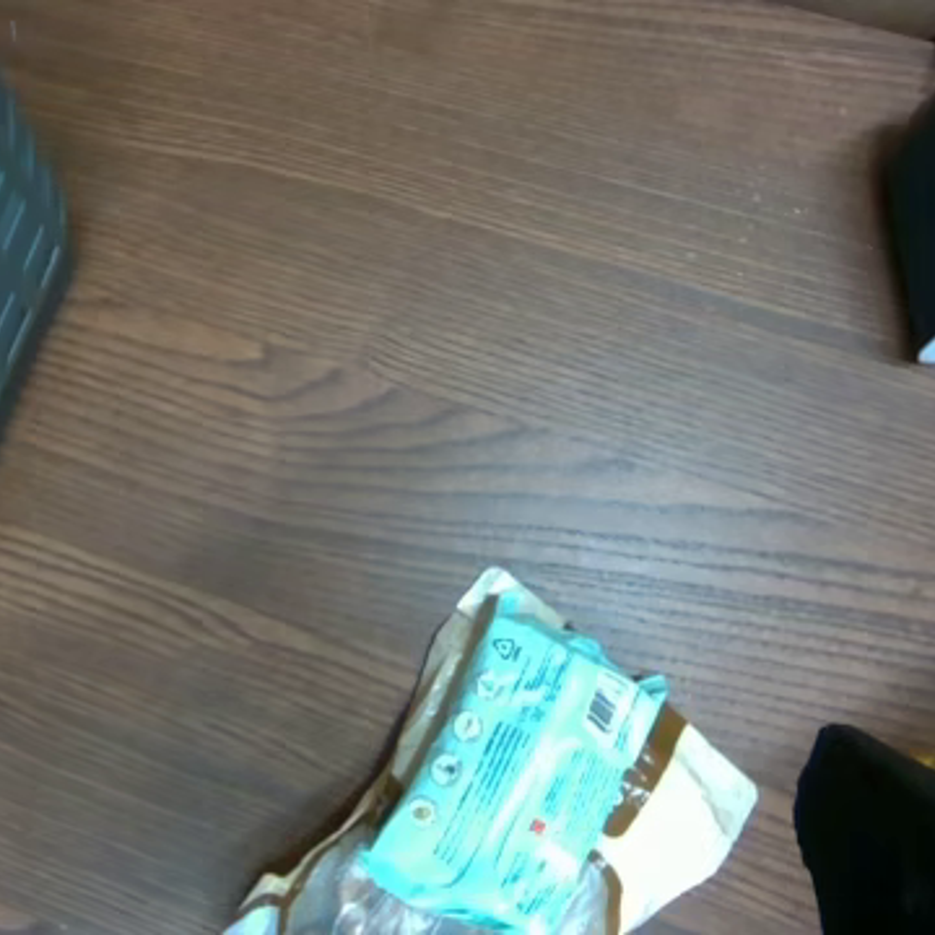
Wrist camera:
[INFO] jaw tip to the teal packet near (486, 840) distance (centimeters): 26.3
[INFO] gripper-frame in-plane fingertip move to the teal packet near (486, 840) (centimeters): right 4.5, then down 20.3
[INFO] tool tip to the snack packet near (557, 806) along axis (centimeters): 16.9
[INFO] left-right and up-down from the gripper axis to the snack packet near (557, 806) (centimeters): right 7.3, then down 19.3
